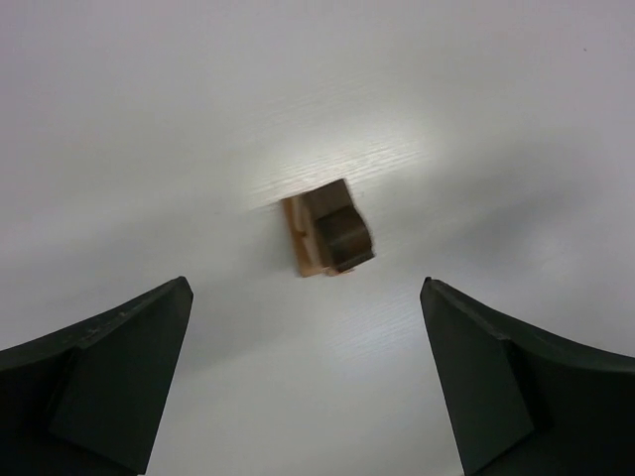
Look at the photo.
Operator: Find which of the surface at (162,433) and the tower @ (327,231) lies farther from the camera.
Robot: That's the surface at (162,433).
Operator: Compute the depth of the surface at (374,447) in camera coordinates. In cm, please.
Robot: 39.5 centimeters.
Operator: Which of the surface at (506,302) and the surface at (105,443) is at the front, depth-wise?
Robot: Going with the surface at (105,443).
